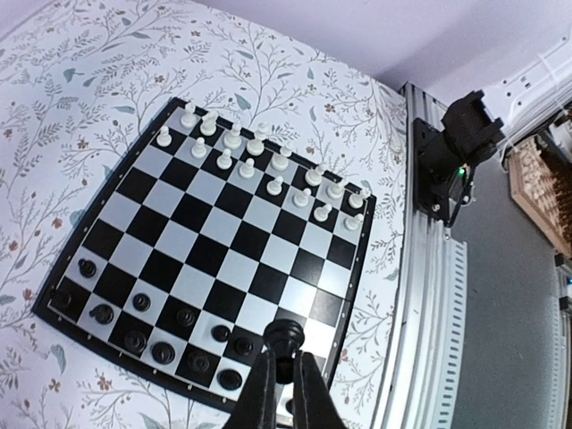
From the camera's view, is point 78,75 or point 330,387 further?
point 78,75

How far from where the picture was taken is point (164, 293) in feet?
0.803

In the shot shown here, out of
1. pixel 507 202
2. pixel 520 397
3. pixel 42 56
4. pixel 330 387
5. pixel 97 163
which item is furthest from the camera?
pixel 507 202

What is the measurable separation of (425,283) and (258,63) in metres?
0.401

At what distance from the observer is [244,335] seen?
0.828ft

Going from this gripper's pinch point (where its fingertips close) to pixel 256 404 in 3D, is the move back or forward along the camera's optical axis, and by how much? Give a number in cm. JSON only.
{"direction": "back", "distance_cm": 3.0}

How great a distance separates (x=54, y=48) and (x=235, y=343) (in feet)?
1.565

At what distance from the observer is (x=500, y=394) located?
12.78 inches

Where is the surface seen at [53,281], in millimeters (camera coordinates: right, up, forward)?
(-204, -63, 212)

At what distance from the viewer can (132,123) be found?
32.0 centimetres

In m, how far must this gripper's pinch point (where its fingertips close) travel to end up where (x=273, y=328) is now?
0.016

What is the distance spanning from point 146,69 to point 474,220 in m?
0.564

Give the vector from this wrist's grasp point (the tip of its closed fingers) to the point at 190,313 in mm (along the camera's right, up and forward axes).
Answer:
(-79, -36, 148)

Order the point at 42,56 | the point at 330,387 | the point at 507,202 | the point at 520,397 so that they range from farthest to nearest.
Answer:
the point at 507,202
the point at 520,397
the point at 42,56
the point at 330,387

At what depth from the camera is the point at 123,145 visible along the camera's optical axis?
1.004ft

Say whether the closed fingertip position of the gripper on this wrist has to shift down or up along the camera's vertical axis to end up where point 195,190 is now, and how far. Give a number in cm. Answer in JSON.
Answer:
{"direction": "up", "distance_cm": 7.1}

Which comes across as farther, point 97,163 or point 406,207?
point 406,207

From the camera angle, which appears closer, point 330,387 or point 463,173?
point 330,387

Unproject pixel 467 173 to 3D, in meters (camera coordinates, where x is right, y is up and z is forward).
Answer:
(0.334, 0.066, 0.482)

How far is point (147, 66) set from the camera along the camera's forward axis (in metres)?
0.364

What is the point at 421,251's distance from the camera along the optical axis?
1.250ft

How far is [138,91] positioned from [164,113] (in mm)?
66

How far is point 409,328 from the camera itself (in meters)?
0.326

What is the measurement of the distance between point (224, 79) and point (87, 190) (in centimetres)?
24.0

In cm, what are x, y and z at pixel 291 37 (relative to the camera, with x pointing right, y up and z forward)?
(1.6, 33.6, 52.8)

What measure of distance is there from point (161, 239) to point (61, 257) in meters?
0.099

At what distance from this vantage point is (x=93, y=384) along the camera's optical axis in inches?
7.92
